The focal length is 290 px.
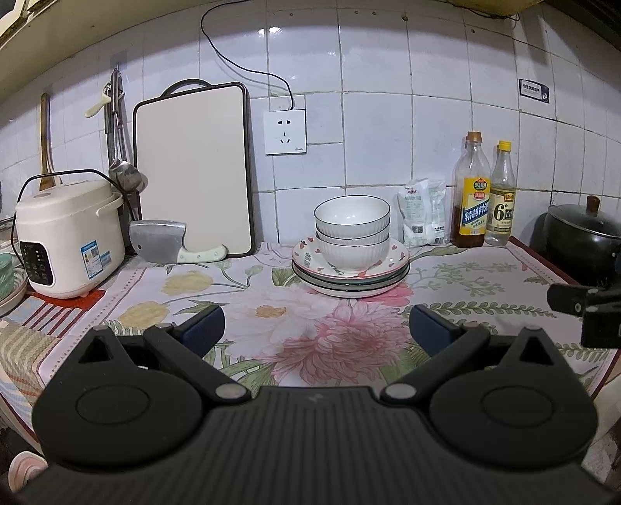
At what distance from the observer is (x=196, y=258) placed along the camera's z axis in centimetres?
56.5

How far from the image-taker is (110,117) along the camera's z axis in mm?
499

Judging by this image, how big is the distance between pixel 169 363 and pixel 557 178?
92.5 cm

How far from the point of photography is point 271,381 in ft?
0.94

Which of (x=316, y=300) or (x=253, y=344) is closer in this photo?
(x=253, y=344)

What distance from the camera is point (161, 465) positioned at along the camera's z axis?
0.03m

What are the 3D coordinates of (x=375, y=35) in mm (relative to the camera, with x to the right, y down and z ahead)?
(128, -432, 486)

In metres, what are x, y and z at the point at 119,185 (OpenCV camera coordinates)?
(-0.425, -0.124, 0.520)

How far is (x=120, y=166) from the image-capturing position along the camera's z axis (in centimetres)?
50.2

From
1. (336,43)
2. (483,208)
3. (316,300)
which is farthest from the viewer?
(483,208)

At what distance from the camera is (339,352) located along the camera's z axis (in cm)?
32.4

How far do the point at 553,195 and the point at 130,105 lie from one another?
1130 mm

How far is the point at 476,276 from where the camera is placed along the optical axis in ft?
1.53

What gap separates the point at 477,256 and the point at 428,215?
0.463 feet

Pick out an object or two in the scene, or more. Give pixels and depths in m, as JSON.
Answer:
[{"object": "rice cooker", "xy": [70, 237], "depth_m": 0.387}, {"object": "leaning cutting board", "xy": [194, 171], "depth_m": 0.553}, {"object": "cleaver", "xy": [167, 245], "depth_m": 0.575}]

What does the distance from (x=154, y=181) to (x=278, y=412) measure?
632 millimetres

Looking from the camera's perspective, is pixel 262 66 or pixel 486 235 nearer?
pixel 262 66

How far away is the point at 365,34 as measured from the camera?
0.48m
